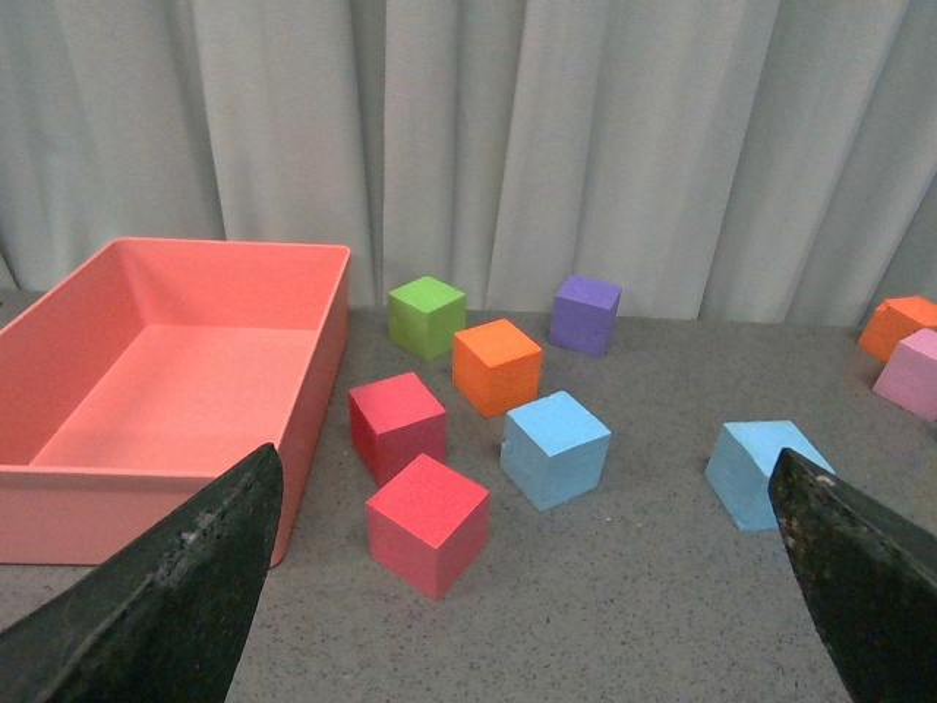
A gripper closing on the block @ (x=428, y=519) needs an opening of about eight centimetres.
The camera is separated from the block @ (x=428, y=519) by thirty-seven centimetres.
